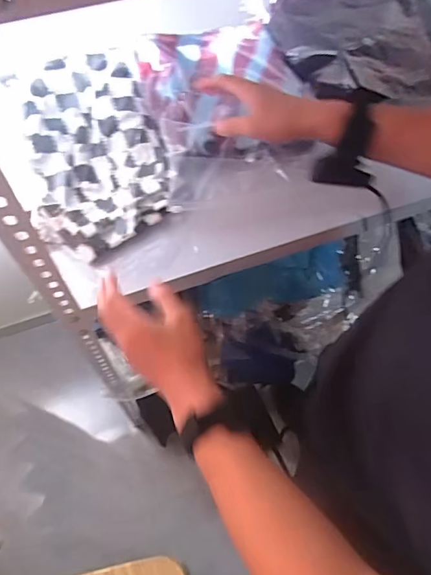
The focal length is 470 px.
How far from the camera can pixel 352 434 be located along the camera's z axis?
0.435 meters

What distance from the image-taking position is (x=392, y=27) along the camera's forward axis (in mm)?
687

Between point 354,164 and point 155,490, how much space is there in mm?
1259

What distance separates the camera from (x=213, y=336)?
2.701ft

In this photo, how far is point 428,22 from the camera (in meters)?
0.728

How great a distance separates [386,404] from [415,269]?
122 mm

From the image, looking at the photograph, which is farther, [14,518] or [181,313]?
[14,518]

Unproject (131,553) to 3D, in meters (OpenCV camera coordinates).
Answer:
(-0.254, 0.797, 1.428)

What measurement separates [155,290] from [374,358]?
0.749 feet

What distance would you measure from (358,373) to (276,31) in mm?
550

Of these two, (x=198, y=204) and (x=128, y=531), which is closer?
(x=198, y=204)

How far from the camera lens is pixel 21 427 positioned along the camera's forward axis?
1.836 m

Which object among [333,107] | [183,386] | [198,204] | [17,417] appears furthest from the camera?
[17,417]

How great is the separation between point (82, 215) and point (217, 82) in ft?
0.782

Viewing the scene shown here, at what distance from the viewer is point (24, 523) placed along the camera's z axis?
155.2 centimetres

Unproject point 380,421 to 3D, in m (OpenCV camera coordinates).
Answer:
(0.137, 0.111, 0.396)

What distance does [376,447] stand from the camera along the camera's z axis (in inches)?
15.35

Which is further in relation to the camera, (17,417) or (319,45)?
(17,417)

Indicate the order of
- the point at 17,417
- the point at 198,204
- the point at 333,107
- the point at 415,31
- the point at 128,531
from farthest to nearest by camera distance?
the point at 17,417 > the point at 128,531 > the point at 415,31 > the point at 198,204 > the point at 333,107

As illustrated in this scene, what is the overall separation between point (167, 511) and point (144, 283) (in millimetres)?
1126

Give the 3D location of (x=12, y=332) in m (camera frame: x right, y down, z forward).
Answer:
(-0.716, 0.158, 1.647)

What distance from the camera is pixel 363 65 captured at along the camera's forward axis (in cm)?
63.5
